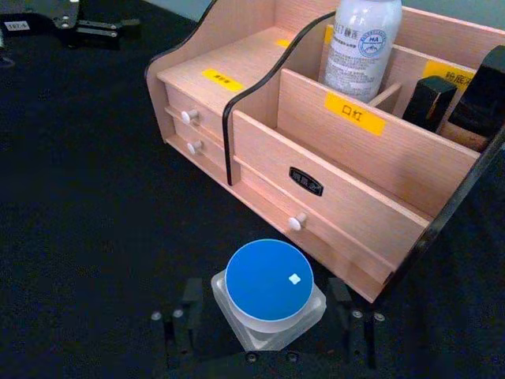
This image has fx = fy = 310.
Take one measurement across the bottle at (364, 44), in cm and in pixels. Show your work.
Actual size ~ 4.3 cm
Endpoints: (334, 35), (390, 53)
Apparent size = sqrt((390 - 334)**2 + (53 - 35)**2) = 59 px
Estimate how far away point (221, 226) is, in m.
0.282
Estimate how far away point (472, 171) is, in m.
0.177
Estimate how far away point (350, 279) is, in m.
0.239
